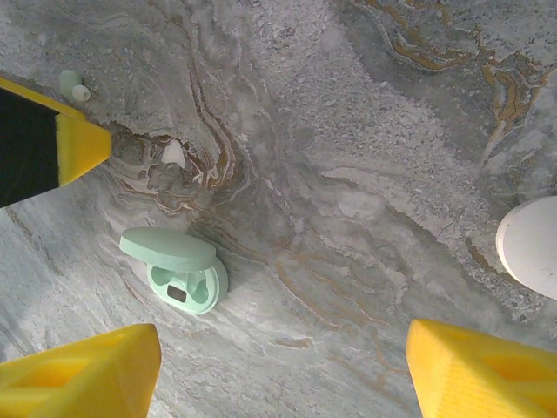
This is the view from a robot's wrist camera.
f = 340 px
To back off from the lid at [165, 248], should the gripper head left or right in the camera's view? right
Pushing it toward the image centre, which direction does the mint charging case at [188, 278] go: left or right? right
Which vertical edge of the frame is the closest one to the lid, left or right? left
